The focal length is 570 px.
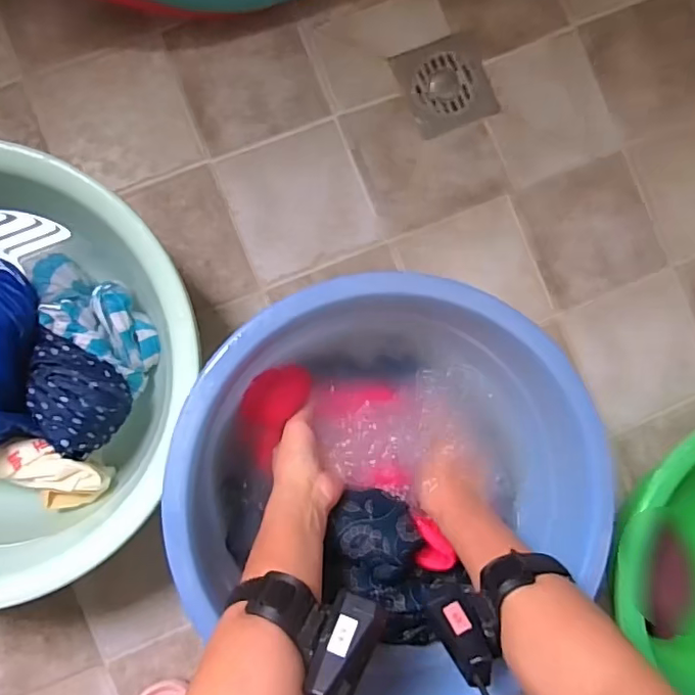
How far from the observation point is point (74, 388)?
0.483m

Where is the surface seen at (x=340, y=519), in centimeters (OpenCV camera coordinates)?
(-1.0, 15.5, 50.3)

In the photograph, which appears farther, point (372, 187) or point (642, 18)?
point (642, 18)

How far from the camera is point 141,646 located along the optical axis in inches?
22.13

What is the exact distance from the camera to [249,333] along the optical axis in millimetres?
459

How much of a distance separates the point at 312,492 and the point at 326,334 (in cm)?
16.2

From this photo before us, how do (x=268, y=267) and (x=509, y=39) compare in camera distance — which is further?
(x=509, y=39)

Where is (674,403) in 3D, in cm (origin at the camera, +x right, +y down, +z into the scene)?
(36.2, 6.6, 68.0)

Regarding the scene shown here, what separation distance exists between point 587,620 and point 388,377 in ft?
0.870

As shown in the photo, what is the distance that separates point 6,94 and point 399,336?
1.584ft

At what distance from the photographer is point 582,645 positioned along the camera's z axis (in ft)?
1.158

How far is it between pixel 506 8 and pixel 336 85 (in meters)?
0.223

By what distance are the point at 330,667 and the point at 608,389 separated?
0.457 metres

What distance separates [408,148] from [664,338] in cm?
36.0

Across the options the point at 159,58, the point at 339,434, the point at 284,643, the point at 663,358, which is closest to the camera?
the point at 284,643

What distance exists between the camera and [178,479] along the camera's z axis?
0.431m

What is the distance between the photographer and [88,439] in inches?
19.02

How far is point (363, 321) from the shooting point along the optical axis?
574 mm

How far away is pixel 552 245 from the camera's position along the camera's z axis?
675mm

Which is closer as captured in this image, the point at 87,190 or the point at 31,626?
the point at 87,190

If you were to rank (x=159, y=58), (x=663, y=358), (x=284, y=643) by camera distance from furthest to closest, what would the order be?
(x=663, y=358), (x=159, y=58), (x=284, y=643)

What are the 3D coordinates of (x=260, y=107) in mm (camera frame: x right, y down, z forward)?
(-100, -256, 624)

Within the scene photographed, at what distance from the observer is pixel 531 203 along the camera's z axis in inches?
26.52
